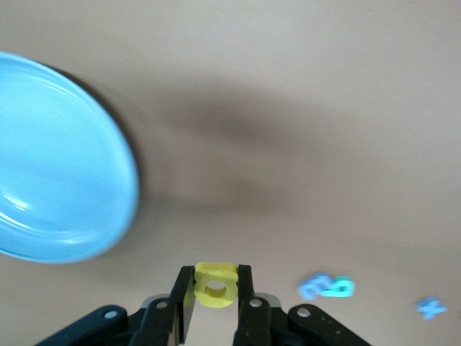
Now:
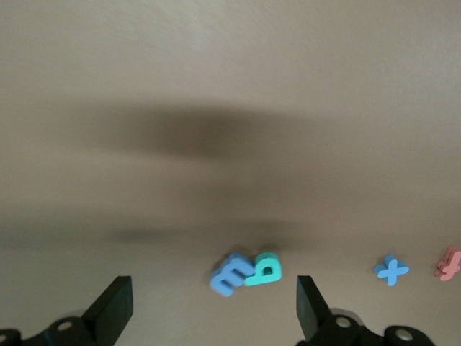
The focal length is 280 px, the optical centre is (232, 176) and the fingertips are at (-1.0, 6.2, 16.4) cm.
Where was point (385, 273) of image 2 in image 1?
[425, 309]
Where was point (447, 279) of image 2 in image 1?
out of view
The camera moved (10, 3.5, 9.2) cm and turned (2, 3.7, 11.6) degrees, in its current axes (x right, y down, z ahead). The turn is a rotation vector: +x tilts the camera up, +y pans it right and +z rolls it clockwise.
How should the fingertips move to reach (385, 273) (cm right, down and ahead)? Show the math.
Match in image 1: (425, 309)
Lens distortion: small
Corrected for the turn = (425, 309) rotated by (-2, -3.7, -11.6) degrees = (425, 276)
Disparity in x = 425 - 385 = 40 px
Pixels from centre = 425 - 232 = 193 px
Depth = (focal length * move right - pixels from centre * move ahead) / disparity = (280 * 10 - 193 * 9.2) / 40 = (2800 - 1775.6) / 40 = 1024.4 / 40 = 25.6 cm
Right of the camera ~ 14.1 cm
Down from the camera ~ 9.0 cm
Offset = (right, down, depth) - fingertips = (14.1, 9.0, 25.6) - (-1.0, 6.2, 16.4) = (15.1, 2.8, 9.2) cm
Between the fingers? no
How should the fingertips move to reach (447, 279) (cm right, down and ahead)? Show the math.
Match in image 1: out of view, so can't triangulate
Depth by eye ~ 26.4 cm
Right of the camera ~ 20.5 cm
Down from the camera ~ 9.8 cm
Offset = (right, down, depth) - fingertips = (20.5, 9.8, 26.4) - (-1.0, 6.2, 16.4) = (21.5, 3.6, 10.0) cm
Between the fingers? no
